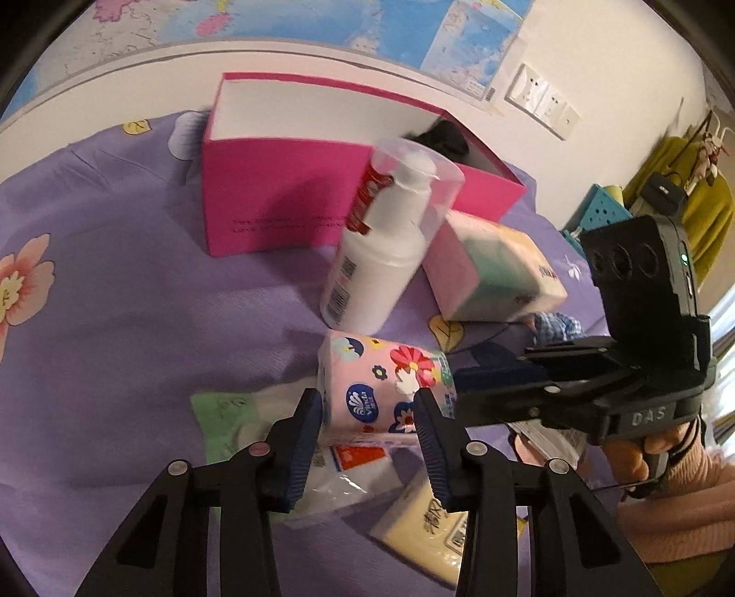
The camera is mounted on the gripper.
Seen from the camera, the spot at 537,375 lies at a depth of 14.4 cm.
The camera's distance to the spot at 410,258 comes out to 13.4 cm.
Seen from the camera, of the spot at 405,468 and the spot at 433,100 the further one is the spot at 433,100.
